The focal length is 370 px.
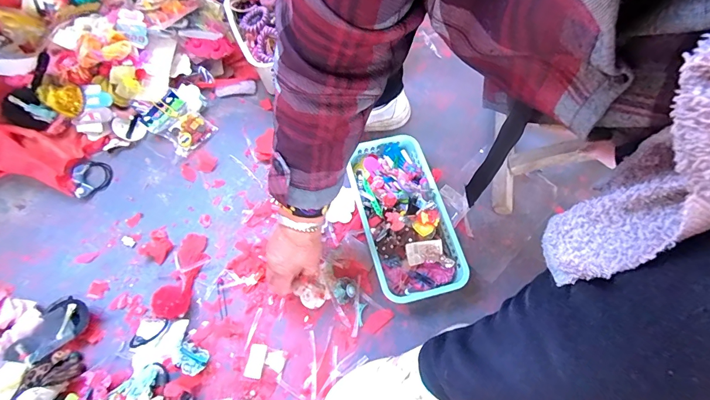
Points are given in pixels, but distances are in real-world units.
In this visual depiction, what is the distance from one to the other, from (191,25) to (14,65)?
312 mm

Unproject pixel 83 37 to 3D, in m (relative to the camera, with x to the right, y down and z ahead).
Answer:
(-0.458, -0.273, 0.623)

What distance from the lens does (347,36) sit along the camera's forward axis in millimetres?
279

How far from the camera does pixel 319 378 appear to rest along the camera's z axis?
50.1cm

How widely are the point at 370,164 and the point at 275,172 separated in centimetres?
24.1

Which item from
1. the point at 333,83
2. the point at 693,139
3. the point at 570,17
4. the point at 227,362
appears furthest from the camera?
the point at 227,362

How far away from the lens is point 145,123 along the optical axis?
0.644 metres

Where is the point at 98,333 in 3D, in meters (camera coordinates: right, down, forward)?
(-0.362, 0.188, 0.519)

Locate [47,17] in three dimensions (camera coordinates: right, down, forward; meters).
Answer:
(-0.637, -0.377, 0.765)

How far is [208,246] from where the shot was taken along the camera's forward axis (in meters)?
0.582

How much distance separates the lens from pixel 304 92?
33.6 cm

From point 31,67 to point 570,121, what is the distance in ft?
2.917

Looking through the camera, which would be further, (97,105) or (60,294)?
(97,105)

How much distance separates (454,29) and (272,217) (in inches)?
17.64

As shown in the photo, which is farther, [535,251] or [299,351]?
[535,251]

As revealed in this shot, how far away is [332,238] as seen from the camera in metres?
0.590

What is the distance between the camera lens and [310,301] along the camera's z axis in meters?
0.547

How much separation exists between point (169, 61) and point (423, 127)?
0.488 metres

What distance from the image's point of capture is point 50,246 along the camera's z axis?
57.4 centimetres

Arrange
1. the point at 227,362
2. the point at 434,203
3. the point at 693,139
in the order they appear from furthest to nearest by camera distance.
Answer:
1. the point at 434,203
2. the point at 227,362
3. the point at 693,139

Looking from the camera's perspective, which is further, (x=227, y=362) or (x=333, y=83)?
(x=227, y=362)

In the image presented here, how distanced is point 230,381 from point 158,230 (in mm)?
259

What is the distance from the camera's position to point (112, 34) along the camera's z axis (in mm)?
635
